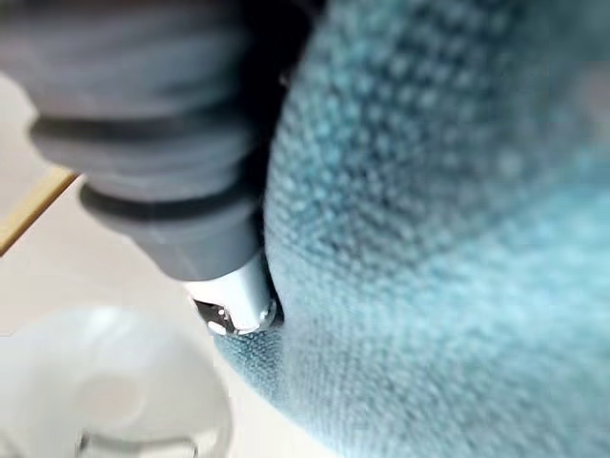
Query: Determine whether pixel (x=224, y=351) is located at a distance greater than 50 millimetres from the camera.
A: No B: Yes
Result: B
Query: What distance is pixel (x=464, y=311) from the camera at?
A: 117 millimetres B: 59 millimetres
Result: B
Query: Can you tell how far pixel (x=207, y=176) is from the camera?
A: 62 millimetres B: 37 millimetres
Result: A
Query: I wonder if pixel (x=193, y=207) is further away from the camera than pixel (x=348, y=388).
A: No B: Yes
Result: A
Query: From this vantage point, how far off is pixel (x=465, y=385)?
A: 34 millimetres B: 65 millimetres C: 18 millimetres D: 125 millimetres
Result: B
